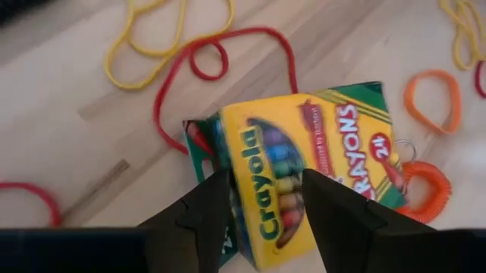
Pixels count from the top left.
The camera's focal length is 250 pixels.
Suppose the robot wants the crayon box at (321, 131) dead centre in its view. Should it rotate the camera right or left? right
Were the crayon box at (321, 131) exchanged with an item placed at the very middle of the picture, in which direction, left or right, would the crayon box at (321, 131) be carried? left
